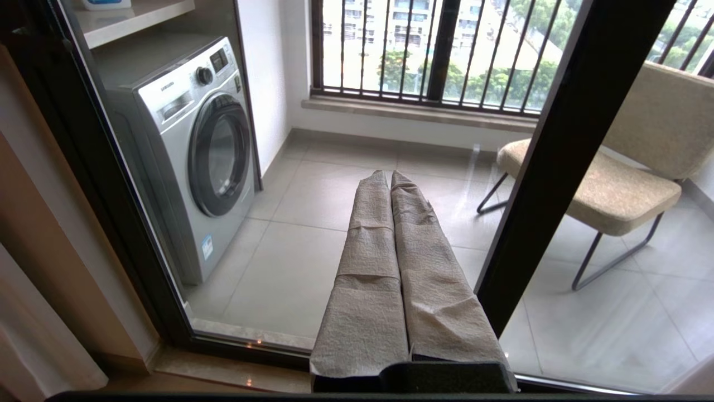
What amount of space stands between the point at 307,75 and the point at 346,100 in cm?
27.7

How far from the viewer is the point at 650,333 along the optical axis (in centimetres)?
140.3

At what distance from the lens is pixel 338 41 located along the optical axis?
6.781 feet

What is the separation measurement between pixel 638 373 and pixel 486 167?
120.2 centimetres

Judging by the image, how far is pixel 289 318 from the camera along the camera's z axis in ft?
4.54

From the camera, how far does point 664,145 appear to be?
5.030 feet

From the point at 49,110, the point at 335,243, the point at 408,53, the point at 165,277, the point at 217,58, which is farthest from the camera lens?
the point at 408,53

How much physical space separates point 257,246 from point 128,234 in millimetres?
745

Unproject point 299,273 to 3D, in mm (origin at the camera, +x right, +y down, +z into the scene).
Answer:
(-255, 261, 1543)

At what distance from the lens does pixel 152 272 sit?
0.99 metres

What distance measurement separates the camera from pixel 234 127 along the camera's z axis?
4.733ft

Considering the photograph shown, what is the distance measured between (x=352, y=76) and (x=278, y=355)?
1643 millimetres

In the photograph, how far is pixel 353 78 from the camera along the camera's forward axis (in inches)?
86.54

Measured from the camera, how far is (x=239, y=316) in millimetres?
1377

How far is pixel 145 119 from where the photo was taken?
3.266 ft

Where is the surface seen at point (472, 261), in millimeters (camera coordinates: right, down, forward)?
(501, 221, 1633)

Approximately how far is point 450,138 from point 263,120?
1111mm

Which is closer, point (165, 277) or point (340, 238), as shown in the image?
point (165, 277)

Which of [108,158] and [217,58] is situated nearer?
[108,158]

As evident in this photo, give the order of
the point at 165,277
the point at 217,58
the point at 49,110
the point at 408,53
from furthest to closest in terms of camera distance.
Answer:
the point at 408,53 → the point at 217,58 → the point at 165,277 → the point at 49,110

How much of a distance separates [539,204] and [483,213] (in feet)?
3.97

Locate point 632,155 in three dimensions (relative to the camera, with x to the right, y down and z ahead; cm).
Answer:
(122.2, -25.4, 163.1)

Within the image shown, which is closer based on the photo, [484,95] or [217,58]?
[217,58]
